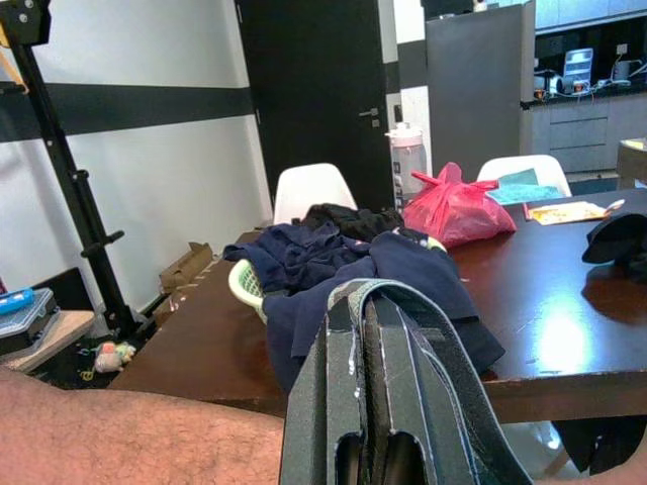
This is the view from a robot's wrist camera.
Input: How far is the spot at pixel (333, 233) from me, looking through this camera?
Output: 24.4 in
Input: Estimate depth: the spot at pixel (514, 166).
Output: 53.8 in
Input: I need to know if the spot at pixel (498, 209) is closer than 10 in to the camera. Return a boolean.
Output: false
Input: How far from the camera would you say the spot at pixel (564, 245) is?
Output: 29.1 in
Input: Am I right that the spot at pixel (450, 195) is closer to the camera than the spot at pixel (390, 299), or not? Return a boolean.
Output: false
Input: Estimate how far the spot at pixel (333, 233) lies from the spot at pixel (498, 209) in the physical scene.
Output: 15.1 in
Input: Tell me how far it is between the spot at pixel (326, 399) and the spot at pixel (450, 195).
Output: 30.7 in
